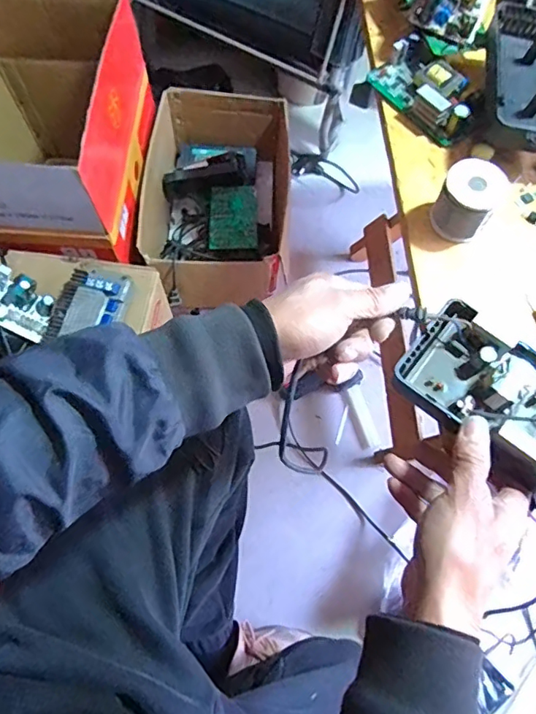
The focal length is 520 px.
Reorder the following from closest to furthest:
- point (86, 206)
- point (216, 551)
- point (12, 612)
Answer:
point (12, 612) < point (216, 551) < point (86, 206)

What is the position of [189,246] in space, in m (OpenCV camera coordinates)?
(-0.159, -0.224, 1.050)

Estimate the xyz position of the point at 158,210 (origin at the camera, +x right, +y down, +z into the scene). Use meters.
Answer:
(-0.216, -0.288, 1.022)

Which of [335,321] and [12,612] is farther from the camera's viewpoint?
[12,612]

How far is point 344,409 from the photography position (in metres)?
1.00

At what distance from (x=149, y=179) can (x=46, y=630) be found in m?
0.78

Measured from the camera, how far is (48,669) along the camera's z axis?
42.9 cm

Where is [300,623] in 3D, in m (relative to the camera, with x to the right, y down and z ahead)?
(0.053, 0.436, 0.849)

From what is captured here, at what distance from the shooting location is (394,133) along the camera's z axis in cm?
53.9

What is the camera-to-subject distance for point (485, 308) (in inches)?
18.40

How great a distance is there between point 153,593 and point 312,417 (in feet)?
1.80

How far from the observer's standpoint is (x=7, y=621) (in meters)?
0.45

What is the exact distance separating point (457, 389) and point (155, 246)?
2.415ft

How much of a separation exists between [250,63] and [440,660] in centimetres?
121.7

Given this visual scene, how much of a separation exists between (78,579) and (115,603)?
1.56 inches

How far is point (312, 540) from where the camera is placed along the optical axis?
907 millimetres

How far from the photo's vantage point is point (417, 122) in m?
0.54

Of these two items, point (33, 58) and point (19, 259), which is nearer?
point (19, 259)

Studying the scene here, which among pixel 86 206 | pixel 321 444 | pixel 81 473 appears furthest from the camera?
pixel 321 444

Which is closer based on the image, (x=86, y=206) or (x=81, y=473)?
(x=81, y=473)

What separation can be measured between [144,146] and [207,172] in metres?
0.13

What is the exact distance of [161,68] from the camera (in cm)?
118.4

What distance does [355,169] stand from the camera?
44.50 inches
